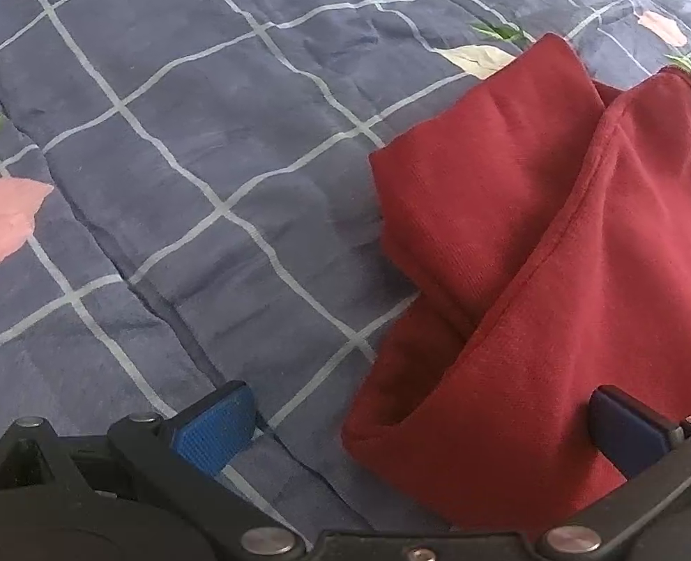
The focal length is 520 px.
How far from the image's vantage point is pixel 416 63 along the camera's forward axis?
0.229 m

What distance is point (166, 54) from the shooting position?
19.7cm

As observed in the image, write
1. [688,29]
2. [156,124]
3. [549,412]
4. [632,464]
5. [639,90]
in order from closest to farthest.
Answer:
1. [632,464]
2. [549,412]
3. [156,124]
4. [639,90]
5. [688,29]

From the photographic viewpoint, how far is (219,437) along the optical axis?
0.122 metres

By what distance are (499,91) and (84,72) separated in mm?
175

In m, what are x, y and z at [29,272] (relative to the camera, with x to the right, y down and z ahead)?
(-0.106, -0.002, 0.152)

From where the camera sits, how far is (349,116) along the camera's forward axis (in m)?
0.206

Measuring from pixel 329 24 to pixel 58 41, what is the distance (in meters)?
0.126

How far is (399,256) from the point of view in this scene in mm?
165

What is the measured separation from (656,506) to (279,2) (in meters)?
0.244

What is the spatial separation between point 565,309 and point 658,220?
0.085m

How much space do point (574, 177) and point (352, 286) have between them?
3.73 inches

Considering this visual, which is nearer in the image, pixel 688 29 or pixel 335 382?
pixel 335 382

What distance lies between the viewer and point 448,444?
0.133m

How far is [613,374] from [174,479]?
0.453 ft

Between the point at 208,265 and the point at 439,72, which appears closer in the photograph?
the point at 208,265

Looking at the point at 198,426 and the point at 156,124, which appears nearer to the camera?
the point at 198,426

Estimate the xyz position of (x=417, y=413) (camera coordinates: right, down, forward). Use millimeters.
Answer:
(18, 34, 131)

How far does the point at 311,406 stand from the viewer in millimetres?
159

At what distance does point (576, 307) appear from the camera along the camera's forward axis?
14.6 cm

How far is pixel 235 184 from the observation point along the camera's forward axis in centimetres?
18.4

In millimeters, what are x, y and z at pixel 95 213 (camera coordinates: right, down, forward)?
(-88, -22, 166)

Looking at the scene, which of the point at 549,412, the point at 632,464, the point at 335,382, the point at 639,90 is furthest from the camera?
the point at 639,90
